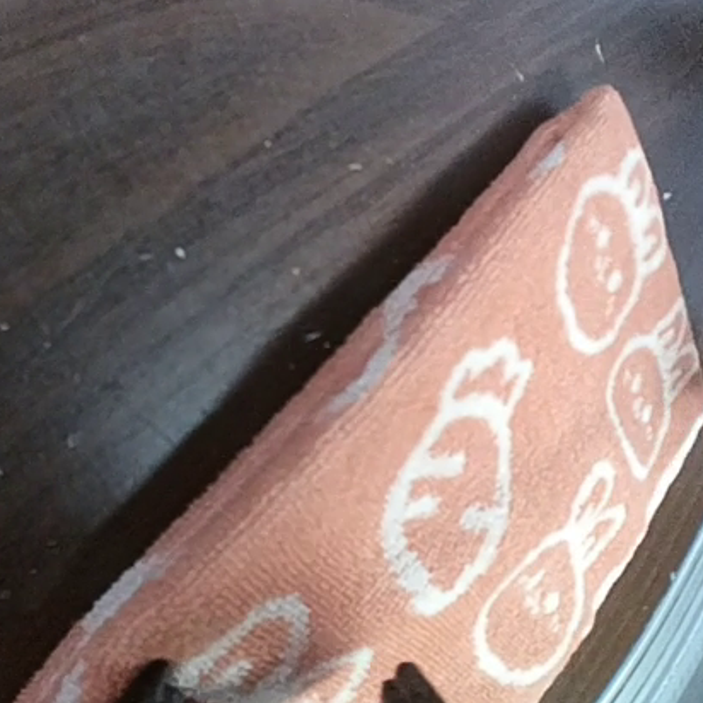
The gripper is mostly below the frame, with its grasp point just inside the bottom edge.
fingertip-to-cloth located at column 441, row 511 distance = 0.046 m.
